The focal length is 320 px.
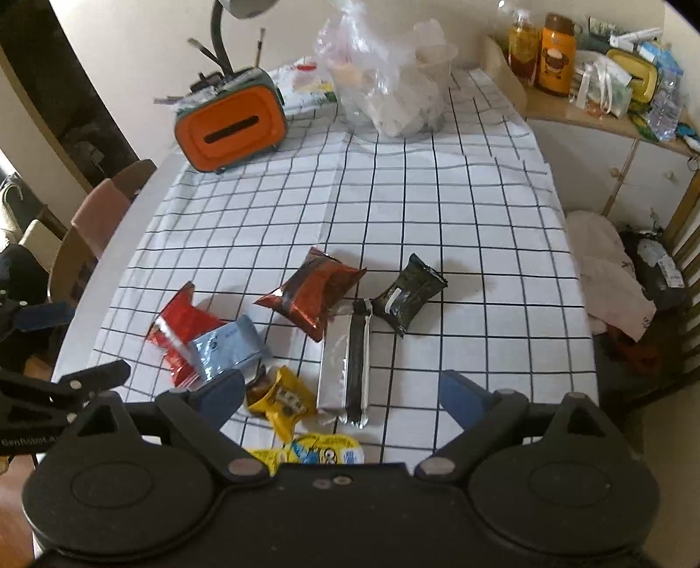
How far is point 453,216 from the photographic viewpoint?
1.287ft

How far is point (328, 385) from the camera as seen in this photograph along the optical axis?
0.294 m

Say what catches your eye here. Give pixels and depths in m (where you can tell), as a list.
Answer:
- yellow cartoon packet (319, 452): 0.272 m
- black packet (406, 297): 0.315 m
- brown-red packet (313, 297): 0.318 m
- cluttered sideboard (608, 78)

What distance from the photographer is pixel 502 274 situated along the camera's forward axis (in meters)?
0.337

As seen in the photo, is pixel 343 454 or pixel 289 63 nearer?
pixel 343 454

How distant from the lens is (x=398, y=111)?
0.442m

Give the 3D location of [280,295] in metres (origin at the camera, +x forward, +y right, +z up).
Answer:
(0.328, -0.064, 0.002)

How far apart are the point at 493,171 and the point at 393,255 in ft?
0.708

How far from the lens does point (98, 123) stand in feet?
7.063

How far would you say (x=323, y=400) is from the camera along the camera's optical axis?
0.941 feet

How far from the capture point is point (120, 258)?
0.494 metres

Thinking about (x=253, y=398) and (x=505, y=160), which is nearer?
(x=253, y=398)

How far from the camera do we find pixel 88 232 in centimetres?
59.9

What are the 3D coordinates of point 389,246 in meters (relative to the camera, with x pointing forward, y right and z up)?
(0.388, 0.056, 0.061)

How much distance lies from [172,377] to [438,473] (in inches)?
14.46

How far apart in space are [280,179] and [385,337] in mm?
320

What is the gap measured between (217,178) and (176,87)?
56.9 cm

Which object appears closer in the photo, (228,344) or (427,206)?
(228,344)
